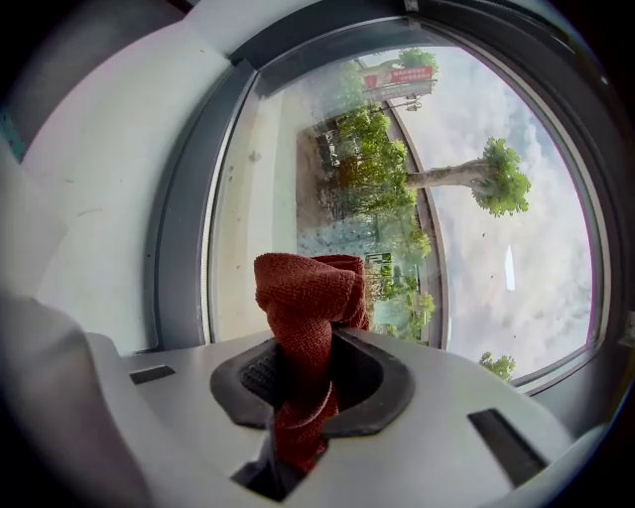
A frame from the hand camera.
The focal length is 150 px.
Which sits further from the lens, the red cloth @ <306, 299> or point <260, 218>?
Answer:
Point <260, 218>
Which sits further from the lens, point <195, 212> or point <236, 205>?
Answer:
Point <236, 205>
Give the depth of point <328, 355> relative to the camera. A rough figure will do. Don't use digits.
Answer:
Three inches
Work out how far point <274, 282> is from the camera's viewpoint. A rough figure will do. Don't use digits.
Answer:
Three inches
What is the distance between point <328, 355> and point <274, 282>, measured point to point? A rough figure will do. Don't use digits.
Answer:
Two inches
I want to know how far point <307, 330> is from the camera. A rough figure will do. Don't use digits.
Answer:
Three inches
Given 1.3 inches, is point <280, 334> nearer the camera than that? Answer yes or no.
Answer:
No
